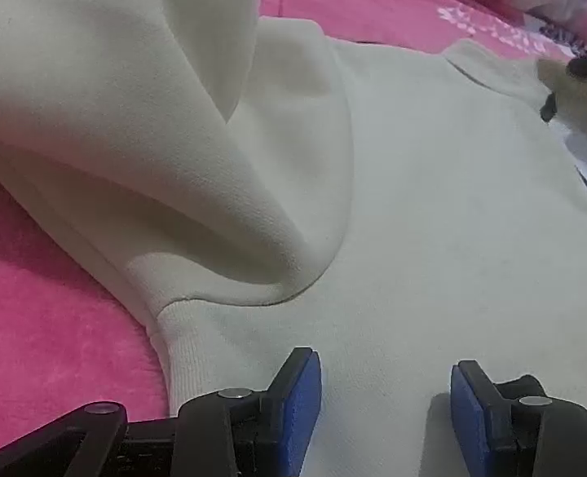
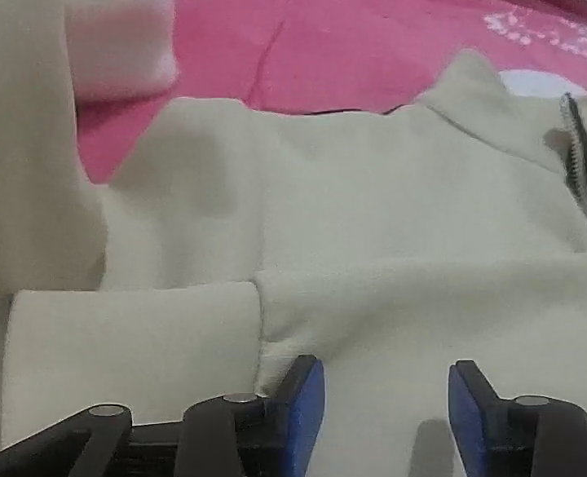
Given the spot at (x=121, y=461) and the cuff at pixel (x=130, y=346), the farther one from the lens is the cuff at pixel (x=130, y=346).
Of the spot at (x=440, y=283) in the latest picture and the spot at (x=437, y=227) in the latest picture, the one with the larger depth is the spot at (x=437, y=227) in the latest picture.
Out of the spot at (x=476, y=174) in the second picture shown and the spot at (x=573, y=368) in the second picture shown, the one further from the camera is the spot at (x=476, y=174) in the second picture shown.
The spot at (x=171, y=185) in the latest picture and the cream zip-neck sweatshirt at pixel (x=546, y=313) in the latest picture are 13.8 centimetres apart.
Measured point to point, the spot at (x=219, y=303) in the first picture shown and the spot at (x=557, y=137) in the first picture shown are 27.9 centimetres apart.
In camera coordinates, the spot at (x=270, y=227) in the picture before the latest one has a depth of 16.2 centimetres.
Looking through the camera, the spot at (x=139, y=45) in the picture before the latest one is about 13.7 centimetres away.
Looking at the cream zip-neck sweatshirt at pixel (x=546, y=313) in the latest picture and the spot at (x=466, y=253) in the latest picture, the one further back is the spot at (x=466, y=253) in the latest picture.
